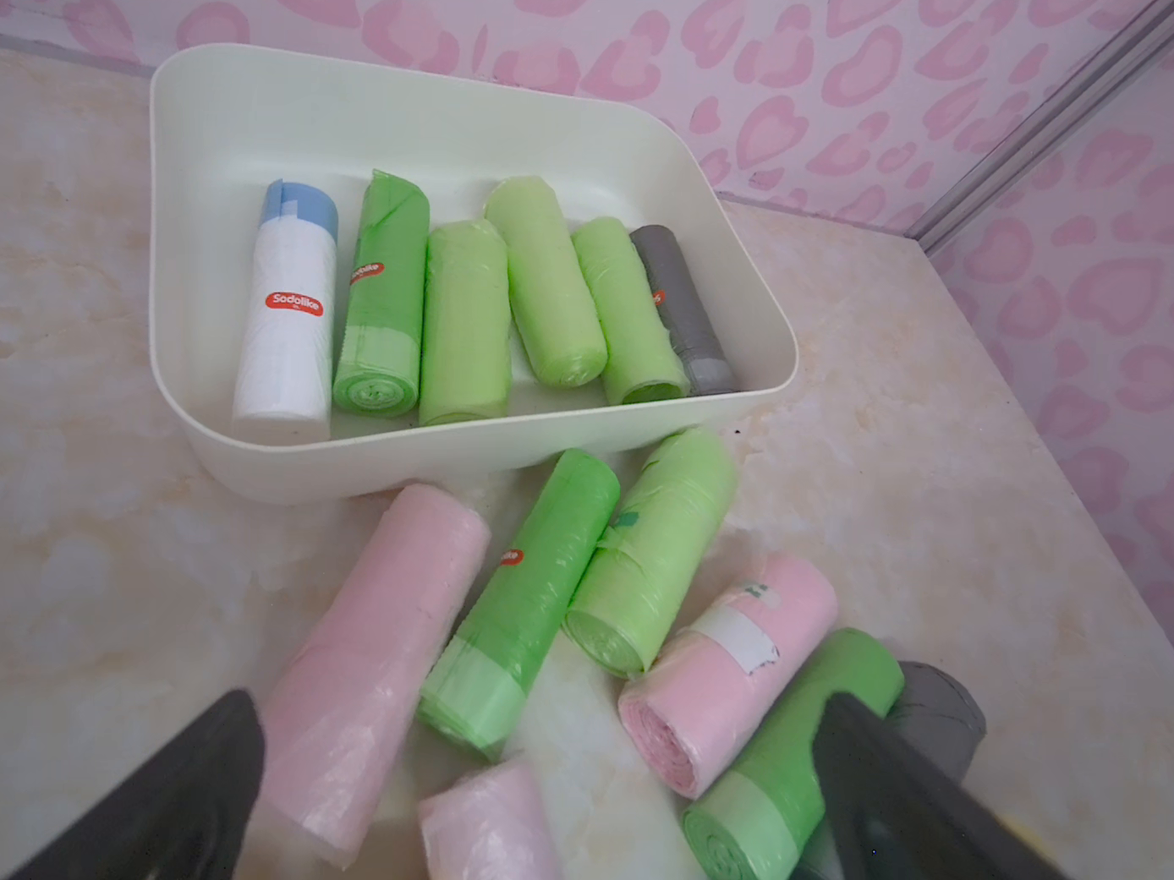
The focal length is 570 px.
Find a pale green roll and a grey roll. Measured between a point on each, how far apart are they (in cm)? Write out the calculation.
Pale green roll: at (557, 322), depth: about 35.4 cm
Grey roll: at (682, 308), depth: about 40.5 cm
Offset in the image plane: about 9.2 cm
Depth offset = 40.5 - 35.4 = 5.1 cm
Distance = sqrt(offset in the image plane^2 + depth offset^2) = sqrt(9.2^2 + 5.1^2) = 10.5 cm
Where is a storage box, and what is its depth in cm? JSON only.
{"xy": [259, 114], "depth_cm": 36.2}
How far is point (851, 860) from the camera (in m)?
0.084
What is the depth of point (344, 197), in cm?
40.1
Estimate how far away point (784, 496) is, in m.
0.406
